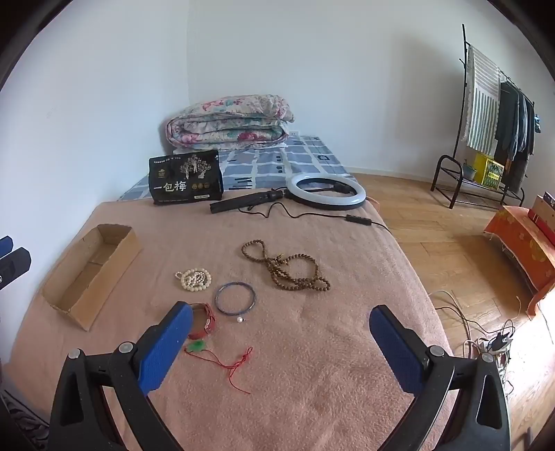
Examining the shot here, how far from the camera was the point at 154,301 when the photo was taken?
32.7 centimetres

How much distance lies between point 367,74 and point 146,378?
192.9 cm

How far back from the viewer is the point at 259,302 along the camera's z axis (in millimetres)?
338

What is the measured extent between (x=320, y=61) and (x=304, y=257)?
159.4 centimetres

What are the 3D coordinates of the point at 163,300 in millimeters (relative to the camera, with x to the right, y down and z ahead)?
(-206, 105, 333)

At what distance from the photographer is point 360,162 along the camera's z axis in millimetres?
1659

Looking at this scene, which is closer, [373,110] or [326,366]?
[326,366]

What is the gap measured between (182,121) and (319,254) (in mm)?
1094

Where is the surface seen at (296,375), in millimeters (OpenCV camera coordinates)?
(23, 178, 243)

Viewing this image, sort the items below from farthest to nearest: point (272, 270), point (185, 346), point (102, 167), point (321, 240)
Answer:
point (102, 167) → point (321, 240) → point (272, 270) → point (185, 346)

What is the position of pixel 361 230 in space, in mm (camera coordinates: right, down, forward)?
(203, -27, 498)

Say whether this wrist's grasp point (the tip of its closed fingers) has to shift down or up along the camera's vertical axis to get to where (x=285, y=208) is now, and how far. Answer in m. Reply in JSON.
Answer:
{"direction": "up", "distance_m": 0.125}

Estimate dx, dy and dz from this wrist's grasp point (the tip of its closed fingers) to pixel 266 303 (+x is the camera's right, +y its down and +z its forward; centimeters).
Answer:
(-2.1, 6.4, 20.8)

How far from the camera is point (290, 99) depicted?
135.8 centimetres

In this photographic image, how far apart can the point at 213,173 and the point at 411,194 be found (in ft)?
5.003

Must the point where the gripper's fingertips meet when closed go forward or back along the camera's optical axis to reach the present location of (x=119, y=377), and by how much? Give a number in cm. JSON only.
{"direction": "back", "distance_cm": 8.3}

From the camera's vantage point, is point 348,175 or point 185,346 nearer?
point 185,346

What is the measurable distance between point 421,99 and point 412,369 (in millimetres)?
2121

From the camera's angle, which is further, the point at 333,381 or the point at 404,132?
the point at 404,132

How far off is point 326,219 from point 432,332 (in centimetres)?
36.8

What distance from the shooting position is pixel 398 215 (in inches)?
46.73

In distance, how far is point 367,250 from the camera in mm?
434

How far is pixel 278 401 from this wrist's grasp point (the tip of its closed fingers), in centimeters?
18.6

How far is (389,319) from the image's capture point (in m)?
0.087

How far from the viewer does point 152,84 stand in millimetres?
803

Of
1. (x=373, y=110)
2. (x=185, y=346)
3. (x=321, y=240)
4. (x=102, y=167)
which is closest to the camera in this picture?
(x=185, y=346)

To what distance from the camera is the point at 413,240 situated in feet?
3.271
